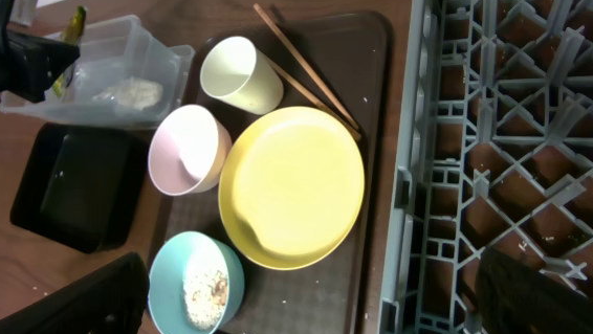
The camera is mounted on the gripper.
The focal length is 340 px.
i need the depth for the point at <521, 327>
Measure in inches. 2.9 inches
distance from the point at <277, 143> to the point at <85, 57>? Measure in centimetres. 44.6 centimetres
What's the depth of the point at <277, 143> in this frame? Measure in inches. 16.4 inches
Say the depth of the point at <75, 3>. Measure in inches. 30.3 inches
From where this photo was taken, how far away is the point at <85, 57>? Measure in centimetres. 61.6 centimetres
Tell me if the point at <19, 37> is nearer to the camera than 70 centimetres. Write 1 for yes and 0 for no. 1
